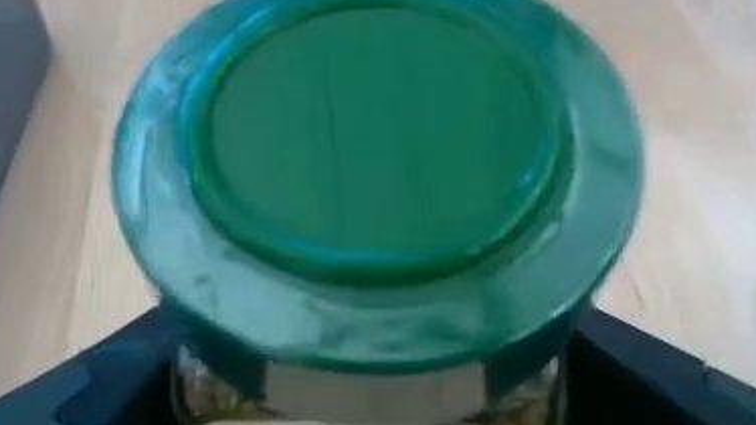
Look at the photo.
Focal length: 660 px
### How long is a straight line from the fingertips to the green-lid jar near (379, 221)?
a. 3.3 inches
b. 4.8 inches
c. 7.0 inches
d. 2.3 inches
d

